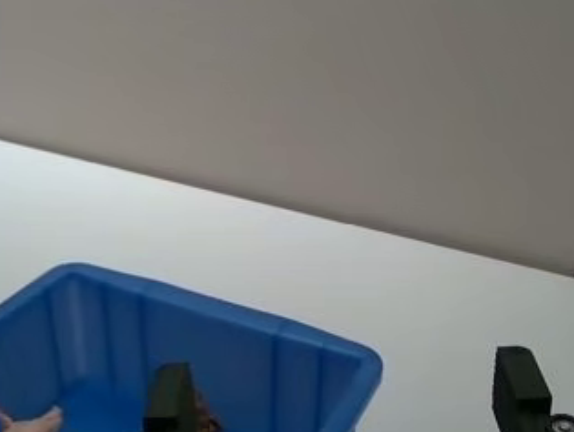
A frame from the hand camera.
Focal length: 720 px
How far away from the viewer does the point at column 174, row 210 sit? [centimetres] 58.4 cm
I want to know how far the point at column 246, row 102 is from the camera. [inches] 22.6 in
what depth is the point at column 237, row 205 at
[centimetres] 59.2 cm
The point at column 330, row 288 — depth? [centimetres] 49.5 cm
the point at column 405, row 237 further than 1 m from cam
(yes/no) no
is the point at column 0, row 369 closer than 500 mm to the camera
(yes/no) yes
